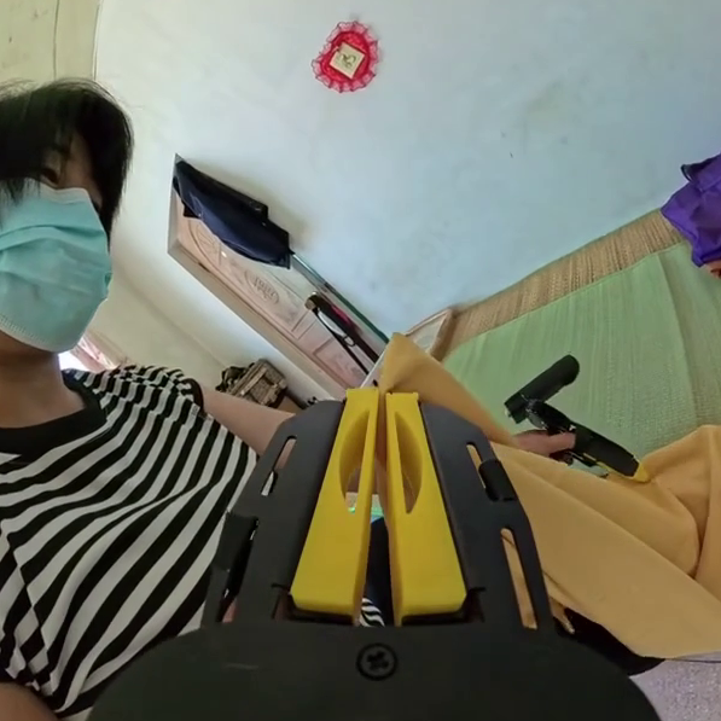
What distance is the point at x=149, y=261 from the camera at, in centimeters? About 294.2 cm.
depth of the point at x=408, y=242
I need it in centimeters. I'd say 152.8 cm.
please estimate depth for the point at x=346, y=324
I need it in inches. Somewhere near 83.5 in.
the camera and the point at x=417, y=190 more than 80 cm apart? yes
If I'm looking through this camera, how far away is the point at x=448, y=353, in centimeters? I'd say 143.1 cm.
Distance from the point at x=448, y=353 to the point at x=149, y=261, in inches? Around 119.7 in.
